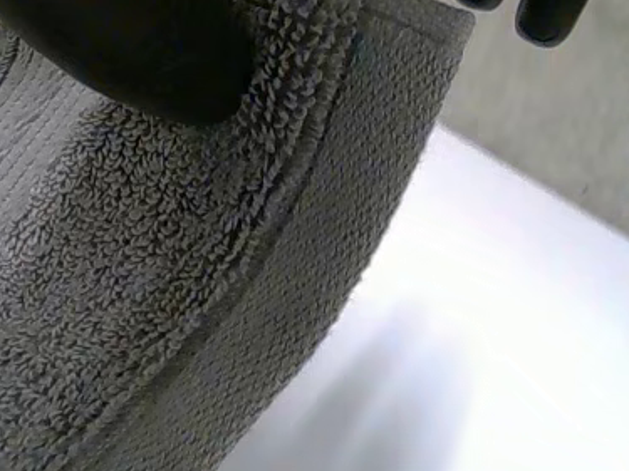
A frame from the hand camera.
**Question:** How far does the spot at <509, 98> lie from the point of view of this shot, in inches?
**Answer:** 24.2

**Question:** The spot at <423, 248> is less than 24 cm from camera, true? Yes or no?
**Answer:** no

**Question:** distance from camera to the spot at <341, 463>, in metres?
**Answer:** 0.372

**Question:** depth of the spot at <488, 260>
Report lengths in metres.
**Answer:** 0.526

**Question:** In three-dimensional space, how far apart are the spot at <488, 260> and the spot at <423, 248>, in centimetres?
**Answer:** 5.6

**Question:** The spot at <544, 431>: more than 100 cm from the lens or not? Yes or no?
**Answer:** no

